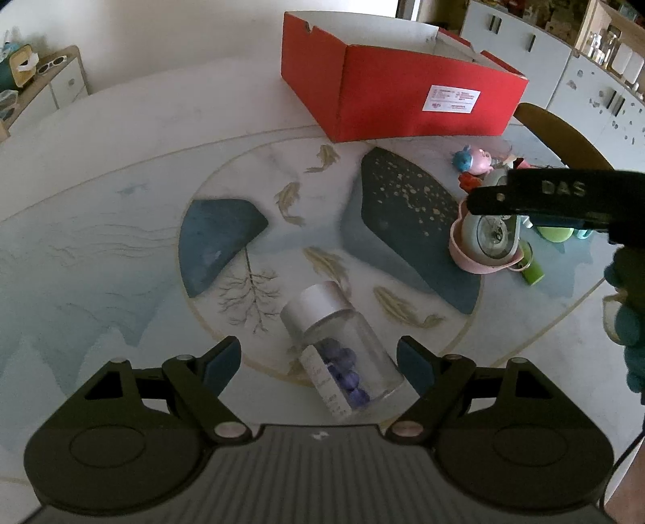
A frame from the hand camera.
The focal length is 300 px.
Tell me how far it is between the point at (143,136) and the point at (121,152). I need it in cm. Reply in plain English.

Close to 3.7cm.

From this vantage point, how far off is the point at (444,417) (cm)? Reply in plain English.

It's about 6.2cm away.

Figure out whether the point at (121,152) or the point at (282,269) is nearer the camera. Reply in plain English.

That's the point at (282,269).

which is deeper the point at (214,184) or the point at (517,463)
Reply in plain English.

The point at (214,184) lies farther out.

Would you say the point at (143,136) is behind the point at (548,185), depth-wise, from the camera's view?

Yes.

Using depth, how far is the point at (214,184) from the point at (548,185) (cm)? Reply in plain English.

Close to 25.1cm.

